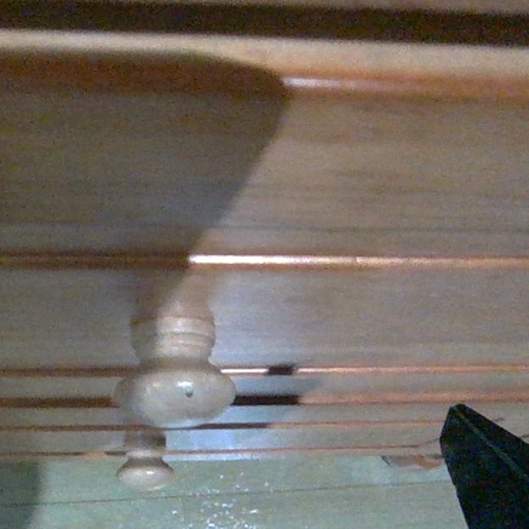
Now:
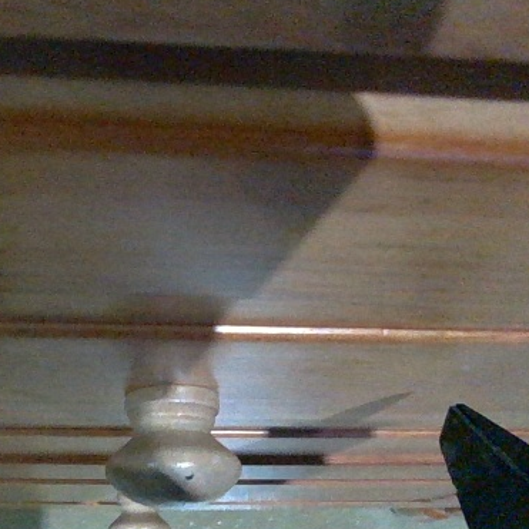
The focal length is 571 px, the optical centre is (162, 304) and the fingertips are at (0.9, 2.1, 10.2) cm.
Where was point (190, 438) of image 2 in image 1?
[190, 363]
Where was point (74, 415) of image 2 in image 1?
[81, 354]
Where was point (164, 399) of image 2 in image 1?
[165, 329]
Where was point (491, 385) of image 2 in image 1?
[460, 313]
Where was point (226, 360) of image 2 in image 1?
[217, 290]
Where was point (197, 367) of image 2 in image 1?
[192, 297]
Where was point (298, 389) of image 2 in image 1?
[286, 321]
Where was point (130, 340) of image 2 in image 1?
[130, 276]
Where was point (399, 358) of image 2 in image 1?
[374, 286]
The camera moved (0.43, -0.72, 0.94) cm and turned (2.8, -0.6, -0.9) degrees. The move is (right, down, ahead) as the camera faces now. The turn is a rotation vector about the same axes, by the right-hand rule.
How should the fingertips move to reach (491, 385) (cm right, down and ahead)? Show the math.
Match in image 1: (460, 313)
Lens distortion: small
With the camera's turn undone = (460, 313) rotated by (-2.8, 0.6, 0.9) degrees = (468, 346)
Shift in y = 346 - 385 = -39 px
Pixels from centre = 346 - 304 = 42 px
Depth = (focal length * move down - pixels from centre * move ahead) / shift = (571 * (-0.72) - 42 * 0.94) / (-39) = (-411.12 - 39.48) / (-39) = -450.6 / (-39) = 11.6 cm
Right of the camera = (x - centre x) * depth / focal length = (491 - 162) * 11.6 / 571 = 6.7 cm
Down from the camera = (y - centre y) * depth / focal length = (385 - 304) * 11.6 / 571 = 1.6 cm
Offset = (right, down, depth) - fingertips = (6.7, 1.6, 11.6) - (0.9, 2.1, 10.2) = (5.8, -0.5, 1.4) cm
Between the fingers? no
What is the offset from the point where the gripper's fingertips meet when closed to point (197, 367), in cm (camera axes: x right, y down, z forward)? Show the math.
Match in image 1: (192, 297)
Lens distortion: small
With the camera's turn undone = (192, 297) rotated by (-2.8, 0.6, 0.9) degrees = (198, 325)
Shift in y = 325 - 367 = -42 px
Pixels from centre = 325 - 304 = 21 px
Depth = (focal length * move down - pixels from centre * move ahead) / shift = (571 * (-0.72) - 21 * 0.94) / (-42) = (-411.12 - 19.74) / (-42) = -430.86 / (-42) = 10.3 cm
Right of the camera = (x - centre x) * depth / focal length = (197 - 162) * 10.3 / 571 = 0.6 cm
Down from the camera = (y - centre y) * depth / focal length = (367 - 304) * 10.3 / 571 = 1.1 cm
Offset = (right, down, depth) - fingertips = (0.6, 1.1, 10.3) - (0.9, 2.1, 10.2) = (-0.3, -1.0, 0.1) cm
Between the fingers? maybe
